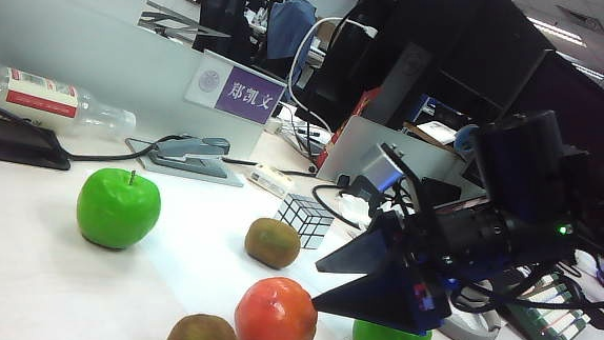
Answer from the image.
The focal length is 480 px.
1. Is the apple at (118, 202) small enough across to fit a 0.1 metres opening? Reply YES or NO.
YES
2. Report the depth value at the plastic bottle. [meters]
approx. 0.615 metres
